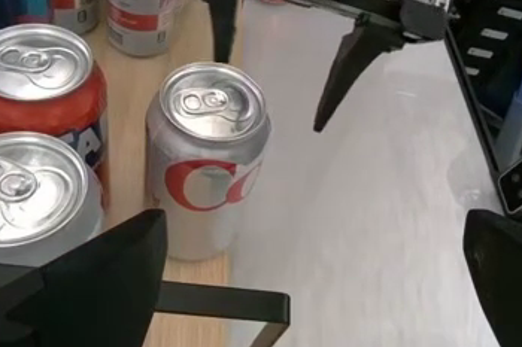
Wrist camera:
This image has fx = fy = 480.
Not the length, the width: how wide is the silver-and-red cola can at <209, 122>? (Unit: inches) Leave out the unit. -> 2.4
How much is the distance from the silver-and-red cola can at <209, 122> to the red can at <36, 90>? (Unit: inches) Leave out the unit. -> 3.2
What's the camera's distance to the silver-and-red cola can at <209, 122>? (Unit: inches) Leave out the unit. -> 9.2
